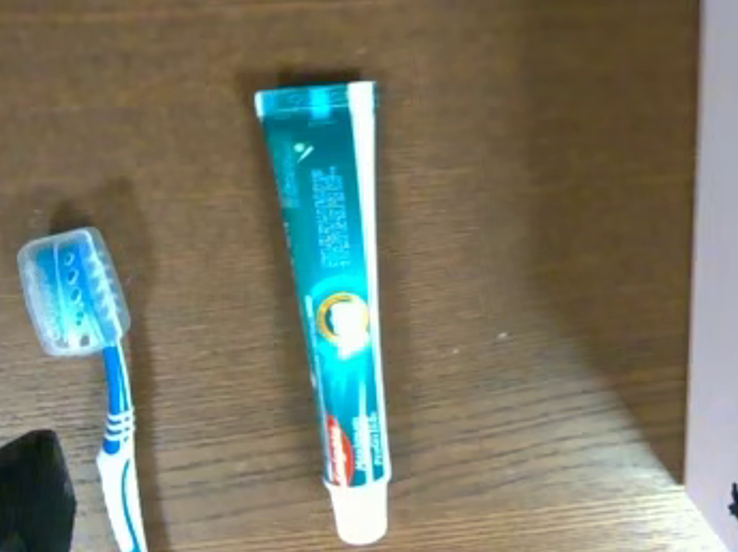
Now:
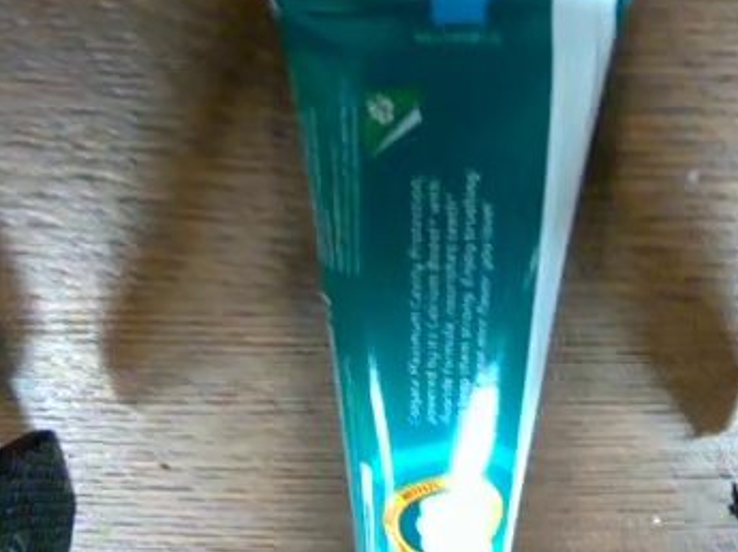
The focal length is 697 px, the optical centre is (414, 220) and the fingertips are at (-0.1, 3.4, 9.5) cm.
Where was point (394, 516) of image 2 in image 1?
[321, 317]
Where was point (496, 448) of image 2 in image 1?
[359, 278]
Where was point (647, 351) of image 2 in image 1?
[424, 251]
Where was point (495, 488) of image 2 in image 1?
[363, 301]
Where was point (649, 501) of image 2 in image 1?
[449, 339]
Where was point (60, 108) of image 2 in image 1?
[178, 170]
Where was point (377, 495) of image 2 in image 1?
[313, 308]
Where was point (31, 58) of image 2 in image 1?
[167, 152]
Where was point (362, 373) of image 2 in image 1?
[301, 249]
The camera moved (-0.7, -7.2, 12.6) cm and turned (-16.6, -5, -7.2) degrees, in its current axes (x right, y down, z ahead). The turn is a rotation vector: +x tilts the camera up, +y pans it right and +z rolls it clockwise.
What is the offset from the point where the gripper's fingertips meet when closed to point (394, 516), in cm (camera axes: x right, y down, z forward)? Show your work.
In image 1: (321, 317)
Lens distortion: small
With the camera's turn undone = (321, 317) rotated by (16.6, 5, 7.2) degrees = (384, 105)
Parallax in y = 105 - 516 = -411 px
Pixels from centre = 105 - 220 = -115 px
Depth = (focal length * move down - pixels from centre * move ahead) / parallax = (697 * (-7.2) - (-115) * 12.6) / (-411) = (-5018.4 - (-1449)) / (-411) = -3569.4 / (-411) = 8.7 cm
Right of the camera = (x - centre x) * depth / focal length = (394 - 414) * 8.7 / 697 = -0.2 cm
Down from the camera = (y - centre y) * depth / focal length = (516 - 220) * 8.7 / 697 = 3.7 cm
Offset = (right, down, depth) - fingertips = (-0.2, 3.7, 8.7) - (-0.1, 3.4, 9.5) = (-0.1, 0.3, -0.8) cm
If I closed now, would that point be between the fingertips? yes
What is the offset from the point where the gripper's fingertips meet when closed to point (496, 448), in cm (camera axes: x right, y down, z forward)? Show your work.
In image 1: (359, 278)
Lens distortion: small
With the camera's turn undone = (359, 278) rotated by (16.6, 5, 7.2) degrees = (426, 71)
Parallax in y = 71 - 448 = -377 px
Pixels from centre = 71 - 220 = -149 px
Depth = (focal length * move down - pixels from centre * move ahead) / parallax = (697 * (-7.2) - (-149) * 12.6) / (-377) = (-5018.4 - (-1877.4)) / (-377) = -3141 / (-377) = 8.3 cm
Right of the camera = (x - centre x) * depth / focal length = (496 - 414) * 8.3 / 697 = 1.0 cm
Down from the camera = (y - centre y) * depth / focal length = (448 - 220) * 8.3 / 697 = 2.7 cm
Offset = (right, down, depth) - fingertips = (1.0, 2.7, 8.3) - (-0.1, 3.4, 9.5) = (1.1, -0.7, -1.2) cm
If I closed now, would that point be between the fingertips? maybe
